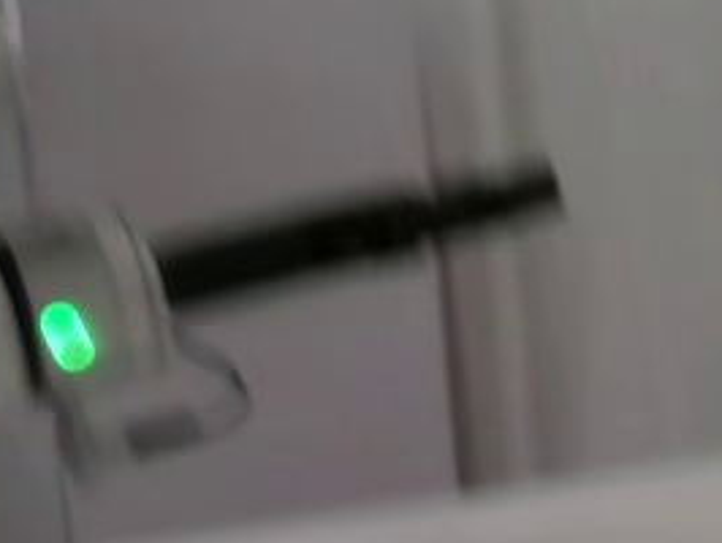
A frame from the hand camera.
Input: I'm trying to figure out if the spot at pixel 109,267 or the spot at pixel 500,392 is closer to the camera. Which?
Output: The spot at pixel 109,267.
Input: In this picture, how far from the camera is the spot at pixel 270,44? (in m) A rough figure will do.
Output: 1.7m.
Input: does the camera sit more than 0.5m from the spot at pixel 720,278
Reply YES or NO.
Output: YES.
Input: Distance of the spot at pixel 153,221 from the lens? (in m) A rough figure will do.
Output: 1.7m.
Input: For this image, determine the depth of the spot at pixel 378,71. (in m) A rough figure will do.
Output: 1.7m.
Input: If I'm looking through this camera, how far away is the spot at pixel 191,99? (in m) A rough figure will do.
Output: 1.7m.
